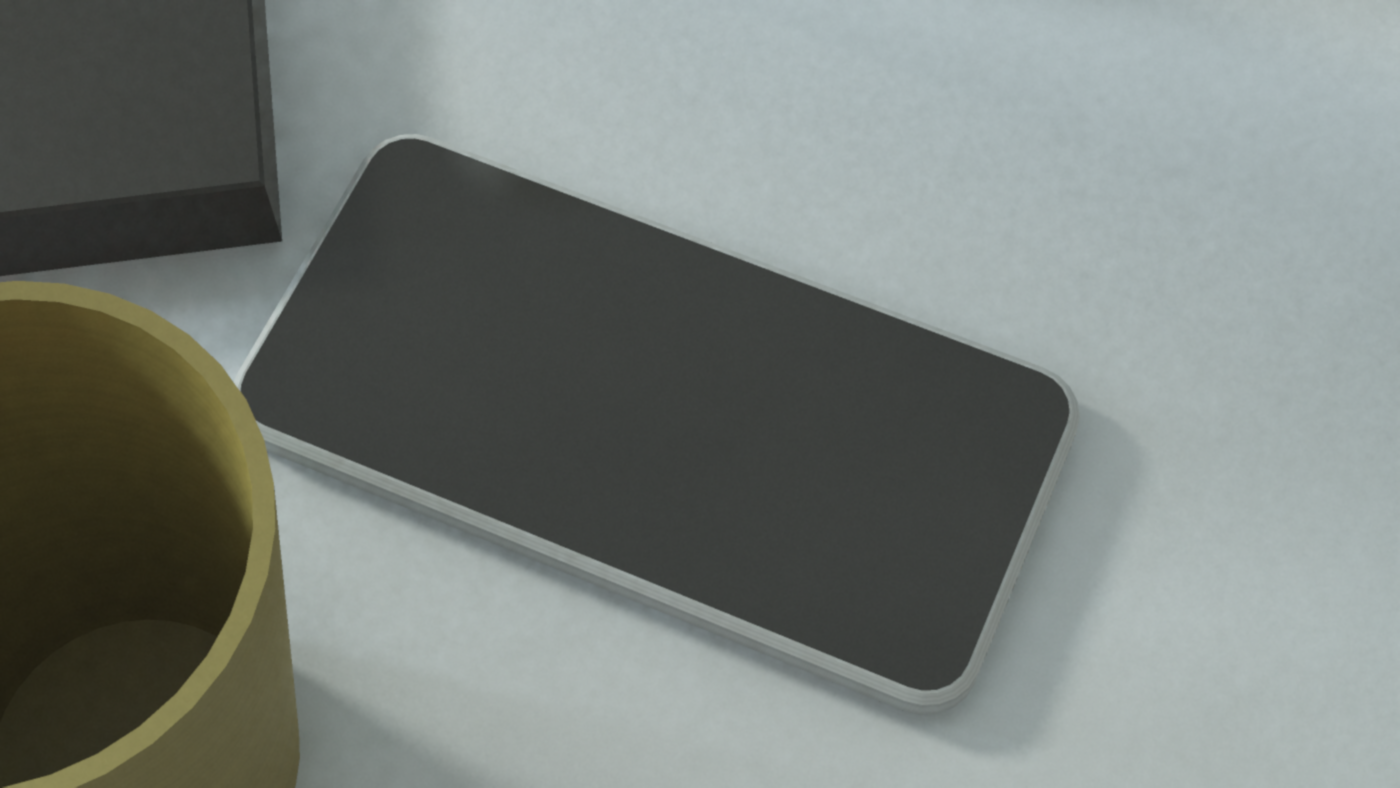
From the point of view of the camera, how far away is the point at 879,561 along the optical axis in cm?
41.7

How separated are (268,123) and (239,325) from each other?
0.040 meters

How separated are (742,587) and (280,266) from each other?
0.111 m

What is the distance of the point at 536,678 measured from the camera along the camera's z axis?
16.41 inches

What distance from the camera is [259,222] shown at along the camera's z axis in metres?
0.448

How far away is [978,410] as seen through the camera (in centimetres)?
43.1

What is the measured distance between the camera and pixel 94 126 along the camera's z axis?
1.452 ft

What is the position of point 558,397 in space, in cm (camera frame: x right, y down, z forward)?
(-2.5, 0.1, 43.2)

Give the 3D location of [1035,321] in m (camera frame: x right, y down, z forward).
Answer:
(0.063, -0.014, 0.448)

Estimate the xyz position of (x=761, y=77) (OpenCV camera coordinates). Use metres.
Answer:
(0.012, -0.062, 0.473)

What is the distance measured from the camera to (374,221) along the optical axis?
0.449m

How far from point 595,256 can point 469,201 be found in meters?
0.027

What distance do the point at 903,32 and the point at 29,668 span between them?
206 millimetres

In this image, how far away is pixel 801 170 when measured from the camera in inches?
18.23

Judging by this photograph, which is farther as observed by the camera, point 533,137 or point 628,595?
point 533,137

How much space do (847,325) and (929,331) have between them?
0.015 meters

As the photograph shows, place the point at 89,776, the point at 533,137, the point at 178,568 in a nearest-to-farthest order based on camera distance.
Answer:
1. the point at 89,776
2. the point at 178,568
3. the point at 533,137

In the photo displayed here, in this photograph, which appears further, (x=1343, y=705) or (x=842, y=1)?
(x=842, y=1)

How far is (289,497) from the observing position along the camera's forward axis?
0.433 m

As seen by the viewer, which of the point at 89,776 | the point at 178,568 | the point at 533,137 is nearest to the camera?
the point at 89,776

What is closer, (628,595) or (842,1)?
(628,595)

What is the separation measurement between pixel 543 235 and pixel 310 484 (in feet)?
0.207

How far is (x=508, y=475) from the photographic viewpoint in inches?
16.74
